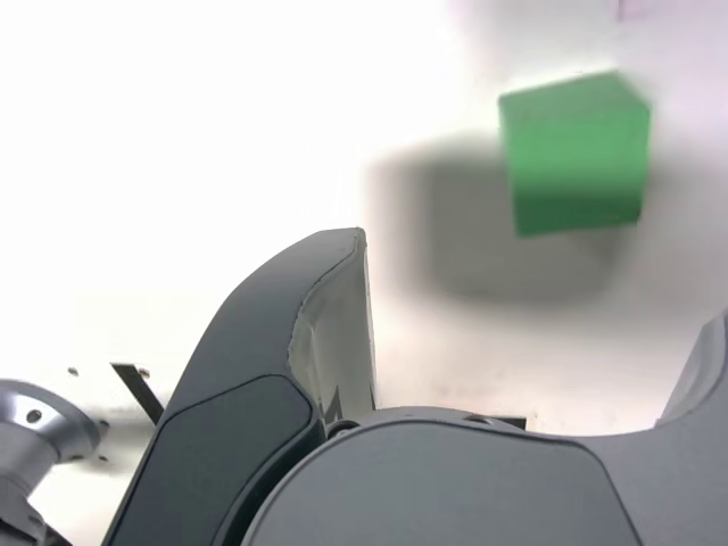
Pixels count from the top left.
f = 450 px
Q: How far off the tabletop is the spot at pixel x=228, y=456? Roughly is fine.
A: 0.15 metres
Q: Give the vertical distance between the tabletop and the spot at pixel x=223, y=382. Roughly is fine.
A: 0.14 metres
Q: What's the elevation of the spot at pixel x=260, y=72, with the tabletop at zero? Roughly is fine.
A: 0.00 metres
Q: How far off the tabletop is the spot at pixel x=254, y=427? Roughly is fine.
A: 0.15 metres
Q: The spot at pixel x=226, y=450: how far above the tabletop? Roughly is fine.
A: 0.15 metres
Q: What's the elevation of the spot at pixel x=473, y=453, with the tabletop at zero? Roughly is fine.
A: 0.15 metres
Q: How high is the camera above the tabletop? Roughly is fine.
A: 0.18 metres
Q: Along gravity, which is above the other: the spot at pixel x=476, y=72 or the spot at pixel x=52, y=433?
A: the spot at pixel x=52, y=433
